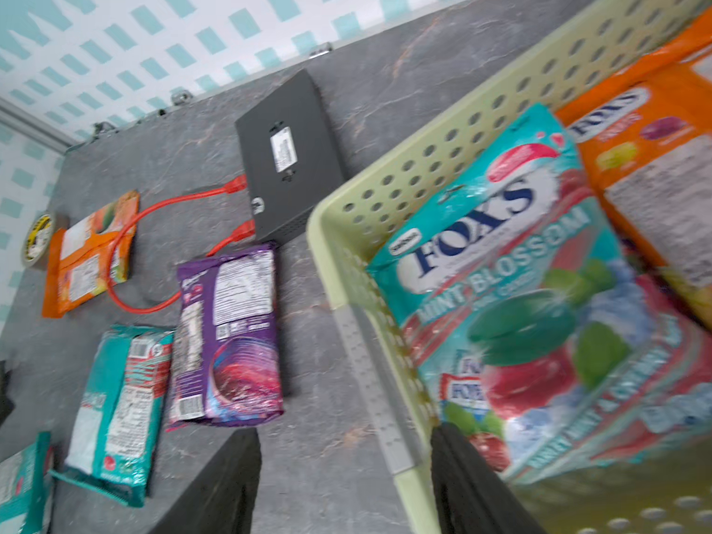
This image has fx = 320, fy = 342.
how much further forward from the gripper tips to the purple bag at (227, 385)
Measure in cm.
13.6 cm
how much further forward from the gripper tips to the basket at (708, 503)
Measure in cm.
1.9 cm
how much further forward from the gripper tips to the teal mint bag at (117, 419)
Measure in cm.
16.5 cm
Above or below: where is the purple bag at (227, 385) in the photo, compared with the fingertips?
above
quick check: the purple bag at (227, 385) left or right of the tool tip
left
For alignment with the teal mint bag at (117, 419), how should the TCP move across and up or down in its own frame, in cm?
left by 23.6 cm and down by 18.5 cm
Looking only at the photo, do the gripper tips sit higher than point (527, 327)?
no
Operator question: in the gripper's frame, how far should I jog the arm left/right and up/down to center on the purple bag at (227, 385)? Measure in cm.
left by 10.0 cm and down by 11.1 cm
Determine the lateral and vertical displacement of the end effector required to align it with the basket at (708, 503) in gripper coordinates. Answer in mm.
right by 156 mm and down by 55 mm
